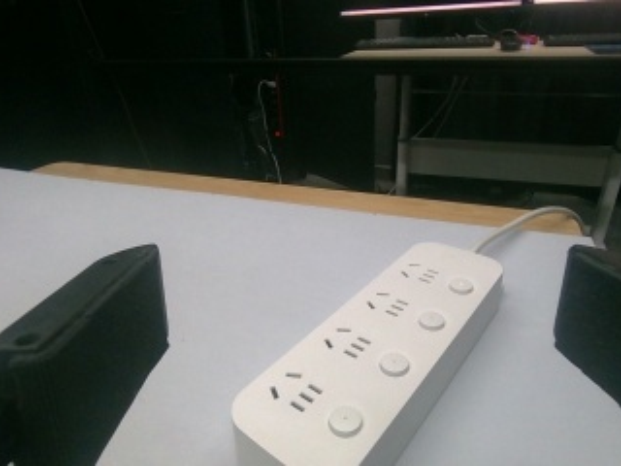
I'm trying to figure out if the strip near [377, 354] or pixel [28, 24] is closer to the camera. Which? strip near [377, 354]
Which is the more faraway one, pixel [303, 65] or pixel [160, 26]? pixel [160, 26]
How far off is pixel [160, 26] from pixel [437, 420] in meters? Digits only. 1.616
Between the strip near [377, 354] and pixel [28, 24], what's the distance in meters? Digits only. 1.567
